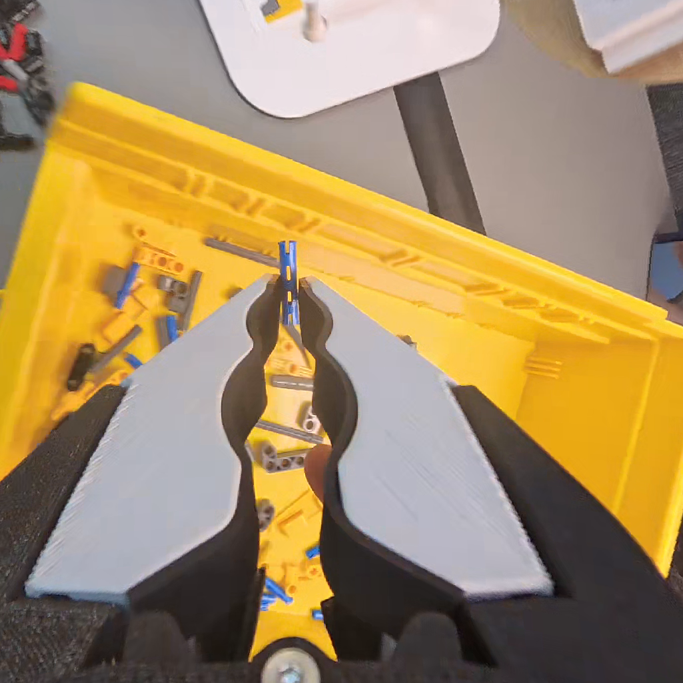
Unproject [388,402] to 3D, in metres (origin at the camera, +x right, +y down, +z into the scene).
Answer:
(0.007, 0.010, 0.093)

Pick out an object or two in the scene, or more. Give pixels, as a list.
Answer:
- thin blue pin [286, 269]

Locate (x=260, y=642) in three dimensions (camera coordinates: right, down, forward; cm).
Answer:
(-4.2, 14.9, 26.6)

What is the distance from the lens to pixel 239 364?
0.323 feet

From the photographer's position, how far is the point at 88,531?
67 millimetres

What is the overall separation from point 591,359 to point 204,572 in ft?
0.93

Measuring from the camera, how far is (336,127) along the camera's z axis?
29.0 centimetres

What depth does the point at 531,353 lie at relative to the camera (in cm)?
34.1

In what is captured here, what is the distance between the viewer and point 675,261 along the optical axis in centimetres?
35.8

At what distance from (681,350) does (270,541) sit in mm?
220

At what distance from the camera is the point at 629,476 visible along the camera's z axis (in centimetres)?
27.2

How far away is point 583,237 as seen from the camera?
14.03 inches

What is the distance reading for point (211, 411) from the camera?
0.289 ft
